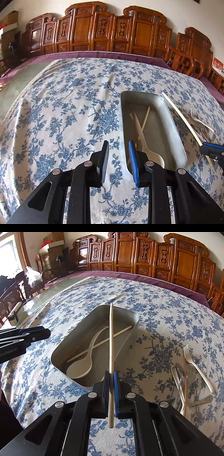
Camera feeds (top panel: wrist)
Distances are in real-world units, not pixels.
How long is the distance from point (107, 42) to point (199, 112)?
3.699ft

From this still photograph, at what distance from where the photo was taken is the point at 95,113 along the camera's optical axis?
10.98 inches

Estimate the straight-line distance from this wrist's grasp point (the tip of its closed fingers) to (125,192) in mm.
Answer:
111

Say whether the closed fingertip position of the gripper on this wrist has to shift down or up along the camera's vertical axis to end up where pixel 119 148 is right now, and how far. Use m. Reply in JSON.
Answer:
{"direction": "down", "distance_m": 0.038}

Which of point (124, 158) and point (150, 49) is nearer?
point (124, 158)

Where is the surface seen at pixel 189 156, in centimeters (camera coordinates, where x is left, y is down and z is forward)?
(-20.1, 11.5, 20.4)

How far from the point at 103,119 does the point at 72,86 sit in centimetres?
18.4

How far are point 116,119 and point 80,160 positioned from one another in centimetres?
13.5

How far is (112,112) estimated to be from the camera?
0.941 ft

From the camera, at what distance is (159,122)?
27.1 cm

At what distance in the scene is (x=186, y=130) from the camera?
0.261m

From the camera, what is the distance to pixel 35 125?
0.235 metres

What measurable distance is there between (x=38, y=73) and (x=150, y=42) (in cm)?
115.5

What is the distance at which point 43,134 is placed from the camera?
222mm

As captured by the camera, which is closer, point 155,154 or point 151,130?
point 155,154

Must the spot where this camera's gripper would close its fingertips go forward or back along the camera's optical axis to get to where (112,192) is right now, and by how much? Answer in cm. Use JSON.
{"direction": "forward", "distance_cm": 2.5}

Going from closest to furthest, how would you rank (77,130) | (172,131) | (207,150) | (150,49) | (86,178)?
(86,178) < (207,150) < (172,131) < (77,130) < (150,49)

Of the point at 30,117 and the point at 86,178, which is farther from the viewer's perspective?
the point at 30,117

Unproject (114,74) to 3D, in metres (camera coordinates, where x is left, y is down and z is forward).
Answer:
(-0.008, -0.164, 0.440)

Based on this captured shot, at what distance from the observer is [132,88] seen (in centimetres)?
37.6

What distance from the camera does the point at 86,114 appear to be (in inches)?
10.90

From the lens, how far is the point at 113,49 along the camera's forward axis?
107.0cm

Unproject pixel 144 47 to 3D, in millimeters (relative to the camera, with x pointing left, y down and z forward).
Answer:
(-360, -759, 1022)

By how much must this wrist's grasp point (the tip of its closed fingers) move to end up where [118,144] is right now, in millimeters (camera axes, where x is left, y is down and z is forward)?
(-5, 30, 95)

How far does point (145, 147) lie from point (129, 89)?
0.224m

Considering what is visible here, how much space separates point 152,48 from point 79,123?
1218 millimetres

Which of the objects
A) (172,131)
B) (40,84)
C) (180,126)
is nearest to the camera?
(172,131)
